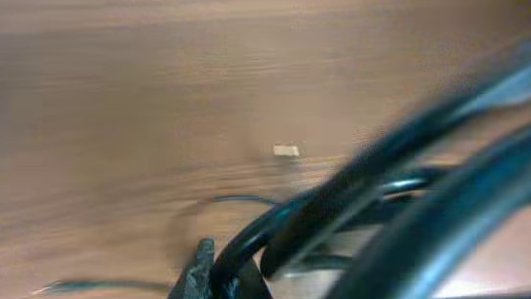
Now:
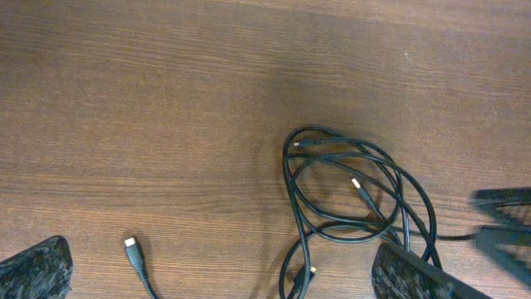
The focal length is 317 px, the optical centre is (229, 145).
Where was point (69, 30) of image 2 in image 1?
out of view
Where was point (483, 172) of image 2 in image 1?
[337, 129]
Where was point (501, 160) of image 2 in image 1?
[350, 116]
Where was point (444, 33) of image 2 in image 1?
[282, 19]
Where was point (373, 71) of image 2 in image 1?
[224, 63]
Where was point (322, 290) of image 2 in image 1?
hidden
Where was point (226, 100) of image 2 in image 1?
[87, 116]
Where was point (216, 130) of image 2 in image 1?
[82, 145]
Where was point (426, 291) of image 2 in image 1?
on the gripper
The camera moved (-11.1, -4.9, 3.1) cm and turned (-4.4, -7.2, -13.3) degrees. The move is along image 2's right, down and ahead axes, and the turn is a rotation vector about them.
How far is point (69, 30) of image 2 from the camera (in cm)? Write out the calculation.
Same point in image 1: out of view, so can't triangulate
Depth by eye ≈ 39.0 cm
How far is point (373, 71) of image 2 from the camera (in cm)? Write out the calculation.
Same point in image 1: (224, 63)
Lens distortion: small
Without the rotation = (224, 63) rotated by (4.4, 7.2, 13.3) degrees = (287, 41)
Shift in x = 287 - 373 = -86 px
Pixels from centre = 287 - 229 = 58 px
Depth = (focal length × move right - pixels from centre × move ahead) / shift = (317 × (-11.1) - 58 × 3.1) / (-86) = (-3518.7 - 179.8) / (-86) = -3698.5 / (-86) = 43.0 cm
